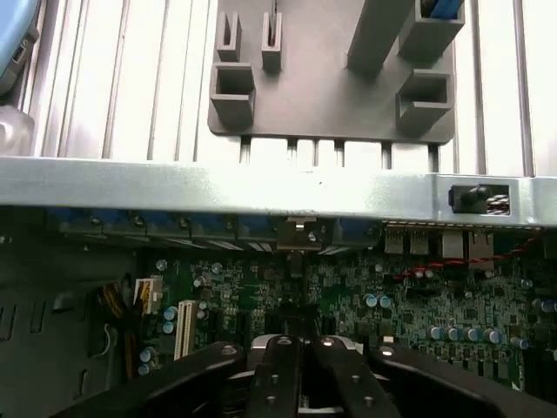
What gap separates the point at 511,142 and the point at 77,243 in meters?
0.335

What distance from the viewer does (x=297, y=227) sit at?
14.9cm

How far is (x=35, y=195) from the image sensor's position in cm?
11.3

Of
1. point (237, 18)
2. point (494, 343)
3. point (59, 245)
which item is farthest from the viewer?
point (237, 18)

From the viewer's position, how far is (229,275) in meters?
0.256

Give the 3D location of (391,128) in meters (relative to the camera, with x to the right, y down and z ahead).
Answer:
(0.097, -0.072, 0.291)

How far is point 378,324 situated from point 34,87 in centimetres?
35.7

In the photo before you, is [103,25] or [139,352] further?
[103,25]

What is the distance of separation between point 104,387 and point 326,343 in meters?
0.177

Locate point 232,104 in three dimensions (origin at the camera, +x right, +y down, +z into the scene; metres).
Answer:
(-0.034, -0.083, 0.261)

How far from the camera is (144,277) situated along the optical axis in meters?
0.257

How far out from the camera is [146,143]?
29.6 cm

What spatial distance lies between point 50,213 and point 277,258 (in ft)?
0.495

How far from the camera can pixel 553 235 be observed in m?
0.230

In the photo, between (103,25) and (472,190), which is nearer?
(472,190)

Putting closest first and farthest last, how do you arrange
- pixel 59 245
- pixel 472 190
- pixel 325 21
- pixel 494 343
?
1. pixel 472 190
2. pixel 59 245
3. pixel 494 343
4. pixel 325 21

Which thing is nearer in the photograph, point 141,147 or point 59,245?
point 59,245

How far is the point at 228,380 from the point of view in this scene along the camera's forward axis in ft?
0.320

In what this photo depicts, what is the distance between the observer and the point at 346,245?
0.154 meters

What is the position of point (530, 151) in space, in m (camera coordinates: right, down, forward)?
(0.216, -0.053, 0.289)

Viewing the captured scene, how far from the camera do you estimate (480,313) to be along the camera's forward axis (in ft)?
0.812

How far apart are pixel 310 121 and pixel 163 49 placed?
153 mm

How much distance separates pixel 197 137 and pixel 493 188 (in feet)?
0.787
